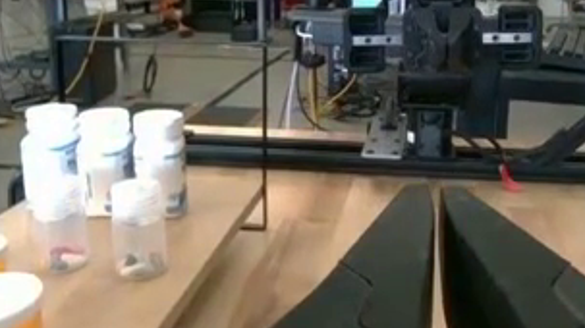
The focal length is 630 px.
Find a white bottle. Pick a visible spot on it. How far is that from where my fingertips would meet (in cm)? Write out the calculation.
Where the fingertips would meet: at (437, 211), depth ≈ 11.0 cm
White bottle: at (107, 157), depth ≈ 48.7 cm
Ahead = object depth − fingertip depth = 48.7 − 11.0 = 37.7 cm
Right of the fingertips ≈ -22.3 cm
Down from the fingertips ≈ 2.4 cm
Distance = √(ahead² + right² + down²) = √(37.7² + (-22.3)² + 2.4²) = 43.9 cm
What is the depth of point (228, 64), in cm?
375.2
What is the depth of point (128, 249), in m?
0.41
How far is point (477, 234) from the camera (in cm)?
8.3
